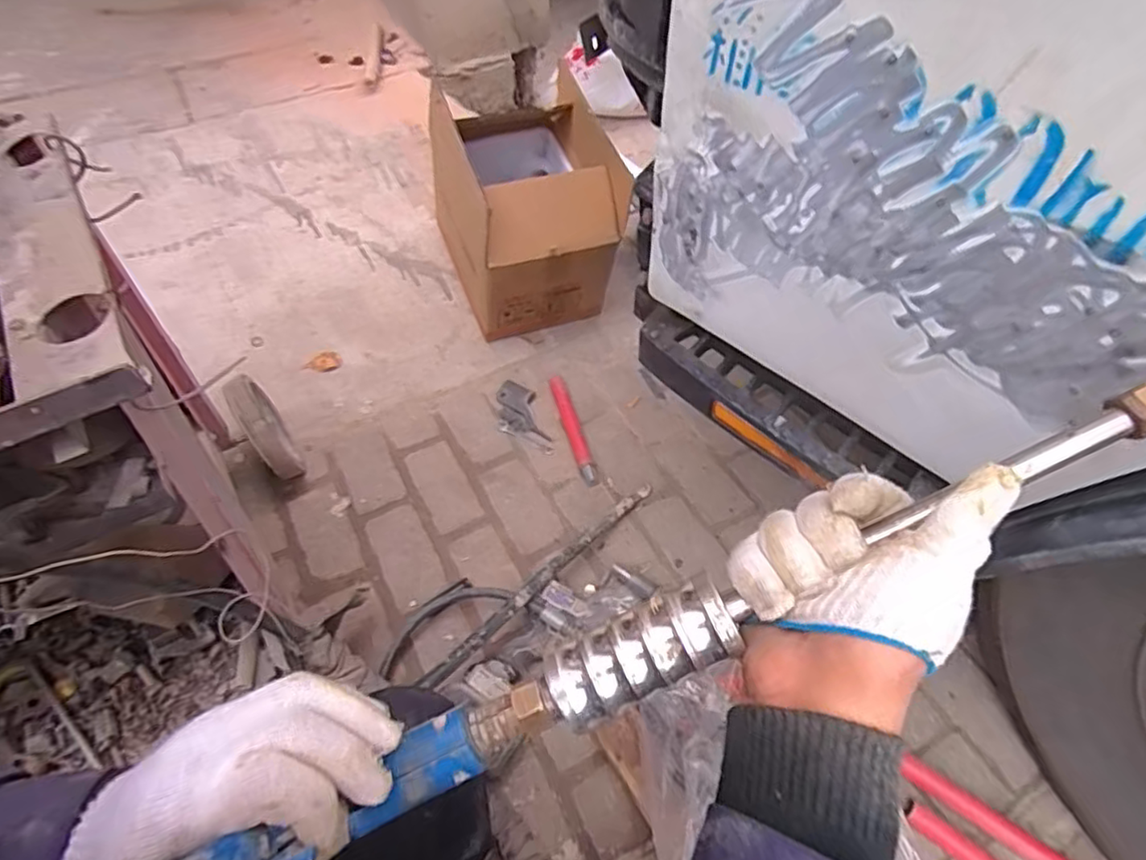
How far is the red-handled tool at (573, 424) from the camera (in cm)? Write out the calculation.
Opposite edges: (554, 376), (593, 485)
True span across the view ≈ 20.9 cm
Span in pixels = √((593 − 554)² + (485 − 376)²) = 116 px
Focal length ≈ 630 px
Distance = focal length × true span ÷ span in pixels = 630 × 20.9 ÷ 116 = 113.5 cm
